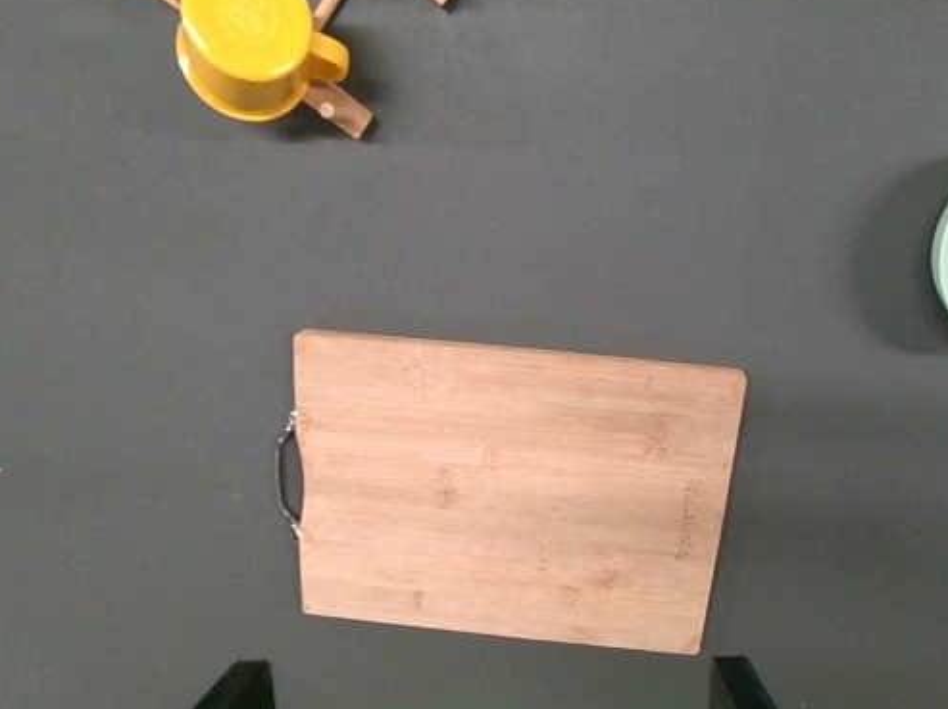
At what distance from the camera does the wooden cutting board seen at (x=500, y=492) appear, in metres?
0.572
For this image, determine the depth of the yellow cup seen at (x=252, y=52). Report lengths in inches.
15.8
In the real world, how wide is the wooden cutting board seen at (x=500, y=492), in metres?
0.323
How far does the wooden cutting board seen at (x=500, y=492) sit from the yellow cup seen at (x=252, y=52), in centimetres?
33.1
